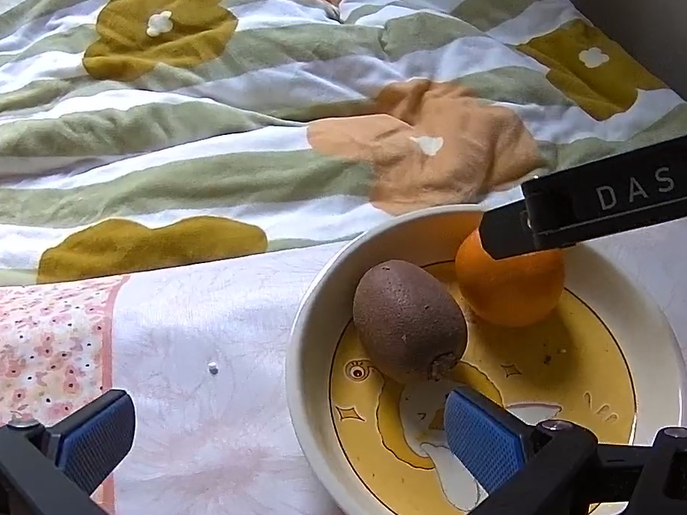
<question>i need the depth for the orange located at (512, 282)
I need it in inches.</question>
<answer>10 in</answer>
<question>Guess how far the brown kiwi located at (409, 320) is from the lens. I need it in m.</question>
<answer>0.25 m</answer>
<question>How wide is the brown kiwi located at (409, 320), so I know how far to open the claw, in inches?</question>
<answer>2 in</answer>
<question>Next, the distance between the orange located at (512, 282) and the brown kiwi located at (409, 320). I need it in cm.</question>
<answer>6 cm</answer>
